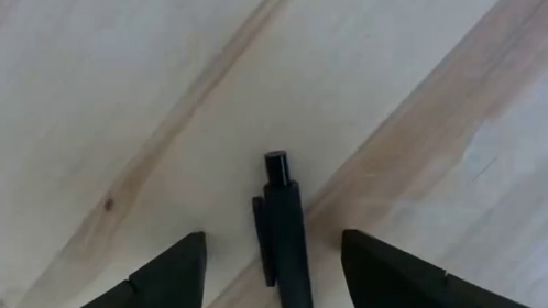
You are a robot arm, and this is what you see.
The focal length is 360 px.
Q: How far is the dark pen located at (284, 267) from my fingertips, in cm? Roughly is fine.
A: approx 1 cm
